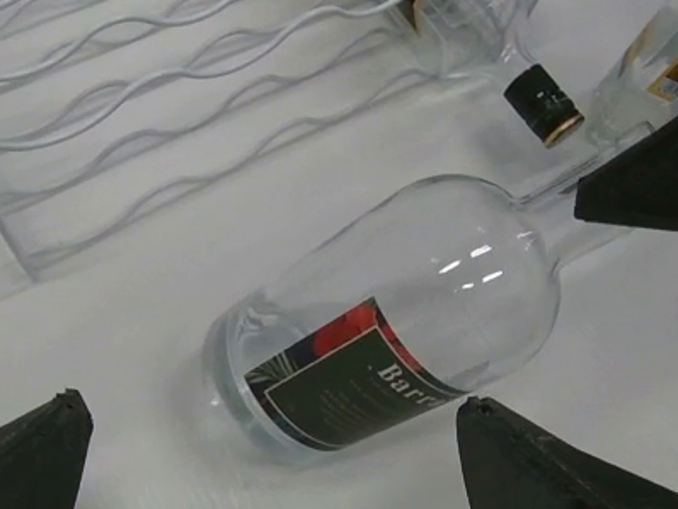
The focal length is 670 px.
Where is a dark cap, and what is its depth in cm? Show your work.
Position in the image: (549, 113)
Edge pixels: (519, 77), (567, 134)
Size in pixels = √((567 − 519)² + (134 − 77)²) = 75 px
True size ≈ 4.8 cm
Distance = focal length × true size ÷ size in pixels = 670 × 4.8 ÷ 75 = 42.9 cm
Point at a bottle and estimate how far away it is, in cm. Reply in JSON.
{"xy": [462, 19], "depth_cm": 46.1}
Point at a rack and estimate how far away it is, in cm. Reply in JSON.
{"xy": [80, 50], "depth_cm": 44.3}
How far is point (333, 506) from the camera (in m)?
0.372
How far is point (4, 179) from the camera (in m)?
0.407
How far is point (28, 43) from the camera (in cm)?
43.9
